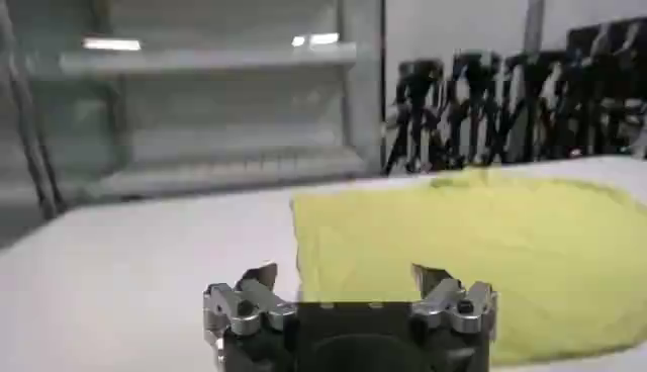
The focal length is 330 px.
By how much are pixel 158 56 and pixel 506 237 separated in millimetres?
1122

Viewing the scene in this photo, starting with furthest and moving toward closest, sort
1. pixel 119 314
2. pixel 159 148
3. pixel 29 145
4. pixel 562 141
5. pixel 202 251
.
1. pixel 562 141
2. pixel 159 148
3. pixel 29 145
4. pixel 202 251
5. pixel 119 314

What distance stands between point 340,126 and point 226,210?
3.256 ft

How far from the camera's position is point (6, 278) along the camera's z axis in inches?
13.68

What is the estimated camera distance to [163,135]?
1.347 m

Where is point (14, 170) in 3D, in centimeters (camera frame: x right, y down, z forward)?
(-85.8, -5.5, 91.8)

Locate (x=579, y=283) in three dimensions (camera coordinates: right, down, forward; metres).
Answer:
(0.226, 0.082, 0.292)

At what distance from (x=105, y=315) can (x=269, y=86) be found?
1.196m

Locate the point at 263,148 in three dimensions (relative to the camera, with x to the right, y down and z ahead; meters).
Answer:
(-0.218, -0.150, 1.190)

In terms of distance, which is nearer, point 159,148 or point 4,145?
point 4,145

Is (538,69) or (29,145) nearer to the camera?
(29,145)

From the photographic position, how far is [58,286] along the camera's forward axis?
32.9 centimetres

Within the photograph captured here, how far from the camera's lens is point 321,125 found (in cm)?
141.9

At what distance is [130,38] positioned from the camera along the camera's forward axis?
3.438ft

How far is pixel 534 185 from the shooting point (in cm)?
52.1

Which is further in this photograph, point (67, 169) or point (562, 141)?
point (562, 141)

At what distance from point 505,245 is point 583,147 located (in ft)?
4.092

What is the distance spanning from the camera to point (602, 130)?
1341 millimetres

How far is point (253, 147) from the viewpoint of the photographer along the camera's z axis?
118.7cm

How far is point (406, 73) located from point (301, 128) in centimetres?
48.6

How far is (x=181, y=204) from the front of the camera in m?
0.514

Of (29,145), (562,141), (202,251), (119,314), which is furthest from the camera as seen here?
(562,141)

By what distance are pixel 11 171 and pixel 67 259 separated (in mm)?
798
